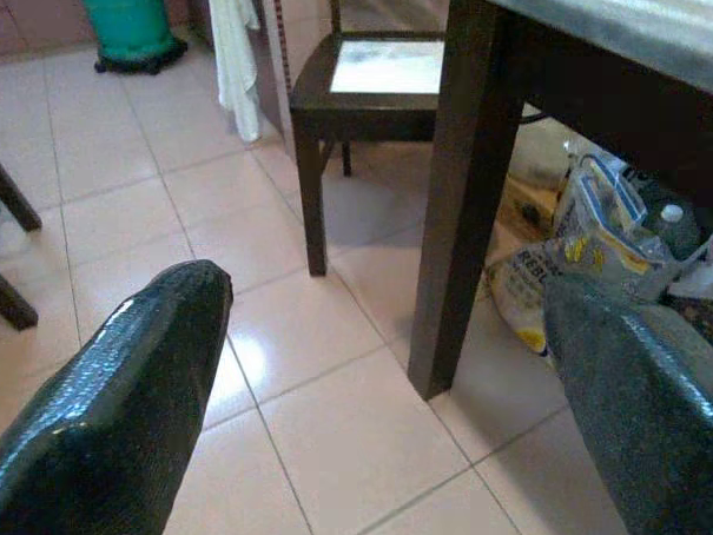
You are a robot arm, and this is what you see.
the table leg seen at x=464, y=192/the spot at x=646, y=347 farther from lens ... The table leg seen at x=464, y=192.
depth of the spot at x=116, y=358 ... 6.4cm.
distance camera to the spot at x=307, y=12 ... 108.0cm.
